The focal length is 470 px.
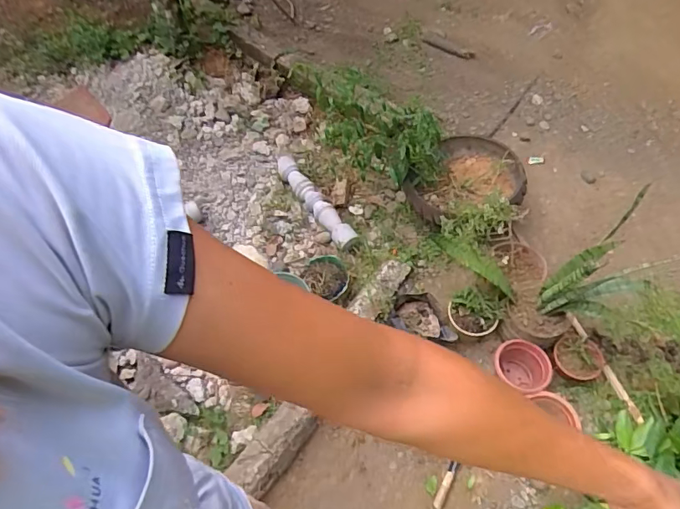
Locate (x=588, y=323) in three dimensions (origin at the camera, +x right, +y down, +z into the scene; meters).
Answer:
(0.761, 0.212, 1.445)

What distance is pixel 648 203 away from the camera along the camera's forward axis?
1.725 metres

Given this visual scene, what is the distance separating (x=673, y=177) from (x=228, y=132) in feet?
5.632

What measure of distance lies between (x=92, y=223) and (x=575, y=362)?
138.1 centimetres

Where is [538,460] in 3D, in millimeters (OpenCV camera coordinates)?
(153, 159, 363)

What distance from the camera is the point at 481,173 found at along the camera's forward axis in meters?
1.635

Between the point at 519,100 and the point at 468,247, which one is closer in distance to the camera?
the point at 468,247

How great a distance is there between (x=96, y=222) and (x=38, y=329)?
4.5cm

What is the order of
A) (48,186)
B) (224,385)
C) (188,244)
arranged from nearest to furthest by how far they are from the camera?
(48,186)
(188,244)
(224,385)

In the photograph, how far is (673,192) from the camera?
5.671ft

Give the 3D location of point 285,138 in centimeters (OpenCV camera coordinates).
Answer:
(-21.9, -46.4, 188.6)

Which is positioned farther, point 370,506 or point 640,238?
point 640,238

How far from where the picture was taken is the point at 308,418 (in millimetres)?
1263

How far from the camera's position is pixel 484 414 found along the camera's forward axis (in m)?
0.321

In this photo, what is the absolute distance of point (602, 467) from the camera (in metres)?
0.371

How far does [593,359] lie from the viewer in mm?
1308

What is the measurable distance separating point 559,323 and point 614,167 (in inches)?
35.09

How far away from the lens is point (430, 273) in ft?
5.187

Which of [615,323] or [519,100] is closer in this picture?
[615,323]

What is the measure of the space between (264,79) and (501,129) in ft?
3.260

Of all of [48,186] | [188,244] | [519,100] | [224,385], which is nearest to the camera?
[48,186]

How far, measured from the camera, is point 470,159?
5.651ft

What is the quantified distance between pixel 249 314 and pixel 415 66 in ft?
7.221
